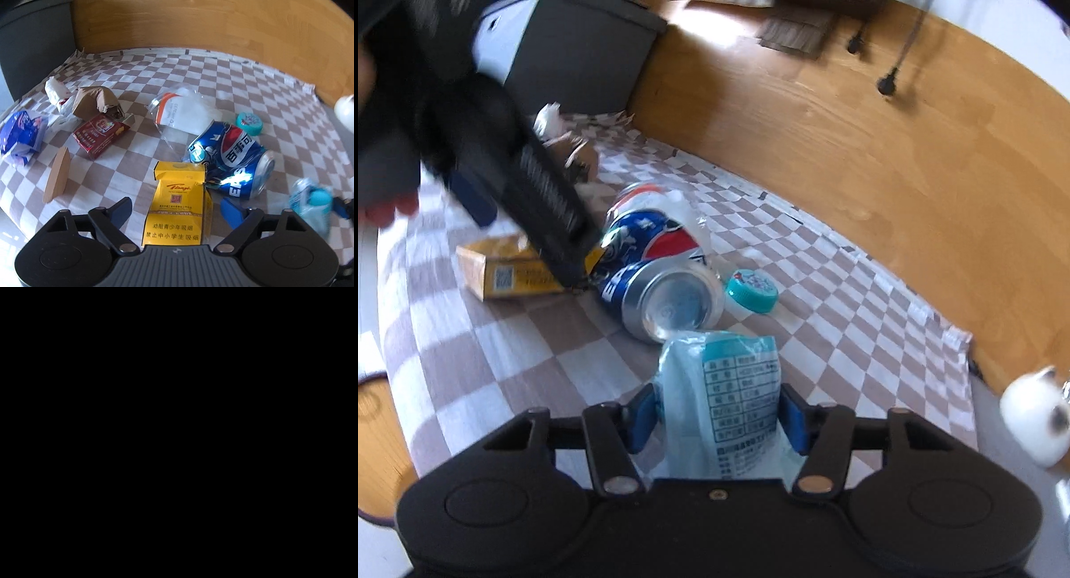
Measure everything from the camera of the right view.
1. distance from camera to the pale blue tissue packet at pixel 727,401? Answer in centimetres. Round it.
about 11 centimetres
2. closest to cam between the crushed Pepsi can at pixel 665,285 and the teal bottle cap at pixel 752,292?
the crushed Pepsi can
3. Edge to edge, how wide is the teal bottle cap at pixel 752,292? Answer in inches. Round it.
about 2 inches
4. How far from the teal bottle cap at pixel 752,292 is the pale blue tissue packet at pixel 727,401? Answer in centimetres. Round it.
about 19 centimetres
